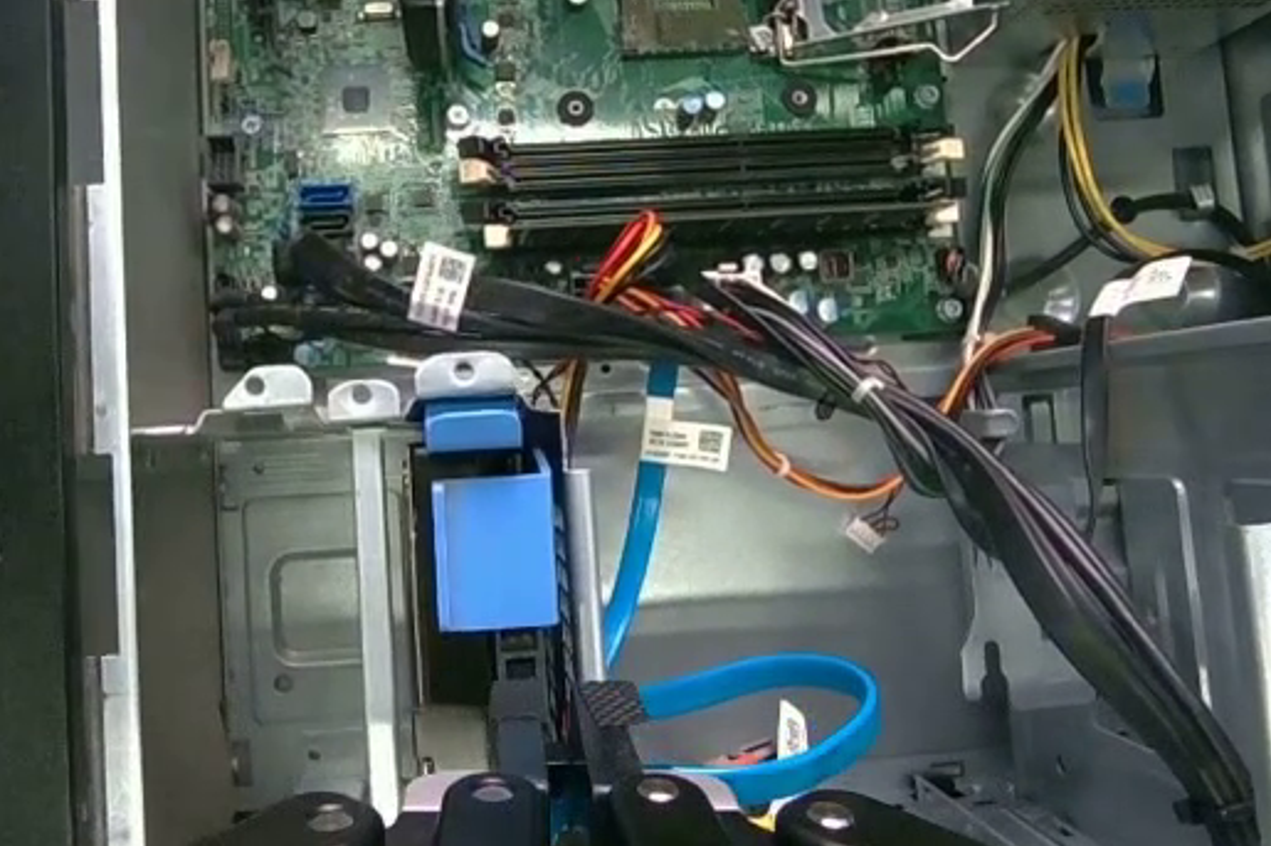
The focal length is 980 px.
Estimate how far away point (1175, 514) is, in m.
0.233
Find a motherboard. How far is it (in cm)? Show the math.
Pixel: (526, 1)
Opposite edges: (203, 41), (934, 41)
Apparent span = 934 − 203 = 731 px
Actual span ≈ 23.6 cm
Depth = focal length × actual span / apparent span = 980 × 23.6 / 731 = 31.6 cm
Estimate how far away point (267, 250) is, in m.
0.312
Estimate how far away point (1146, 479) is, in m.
0.243
